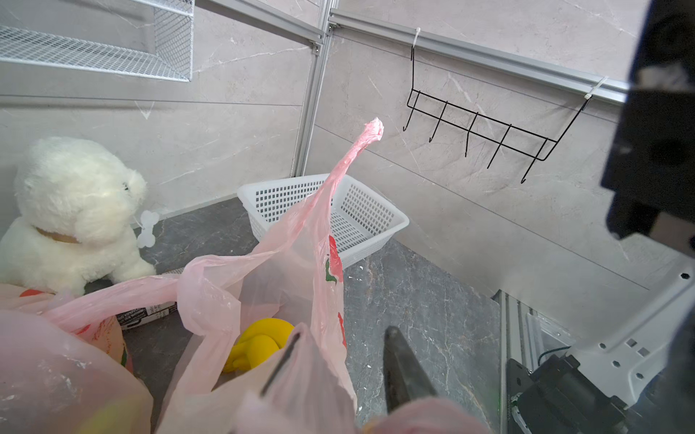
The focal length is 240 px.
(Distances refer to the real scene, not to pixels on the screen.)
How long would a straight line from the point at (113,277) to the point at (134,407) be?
22.4 cm
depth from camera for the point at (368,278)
56.1 cm
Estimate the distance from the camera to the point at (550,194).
55.4 cm
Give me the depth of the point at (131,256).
36.3 cm
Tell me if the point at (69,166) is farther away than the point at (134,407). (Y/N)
Y
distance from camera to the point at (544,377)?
33.9 cm
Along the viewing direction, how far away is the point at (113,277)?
36.1 cm
